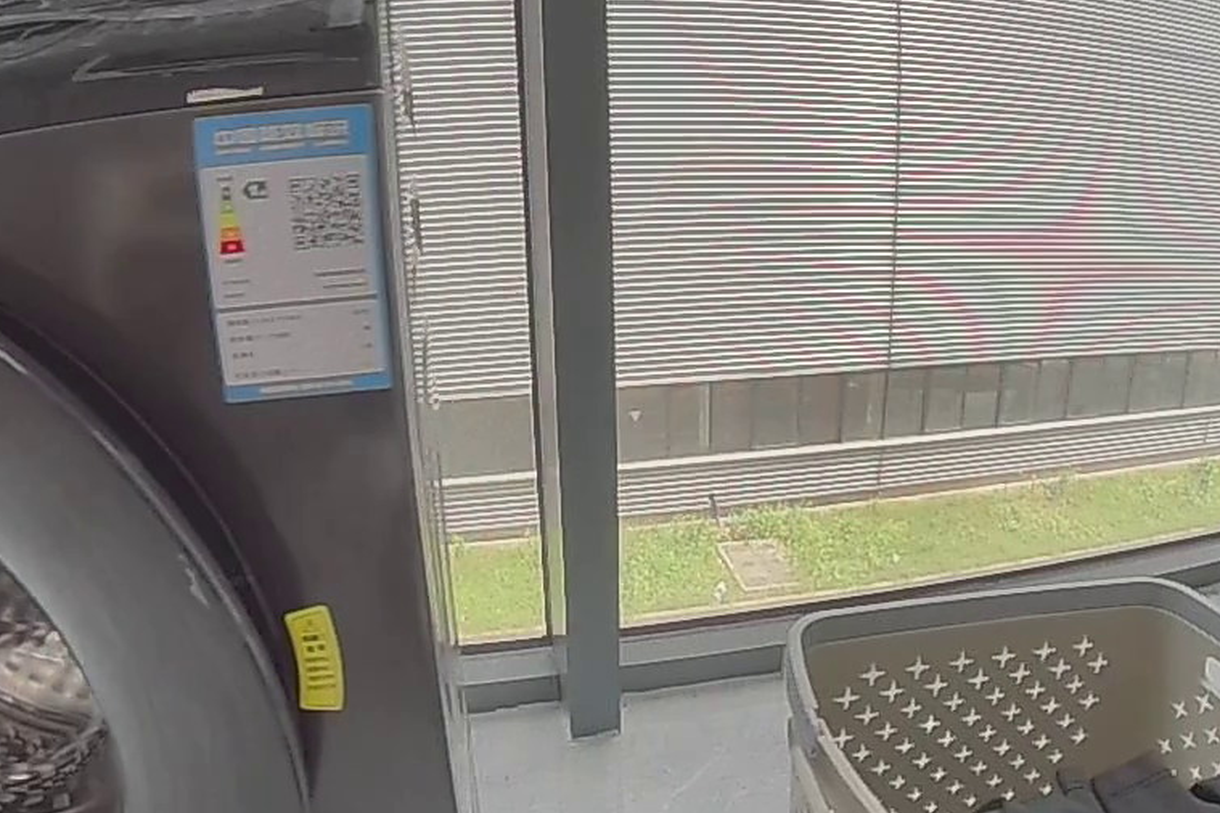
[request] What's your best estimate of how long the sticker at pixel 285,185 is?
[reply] about 4.2 in
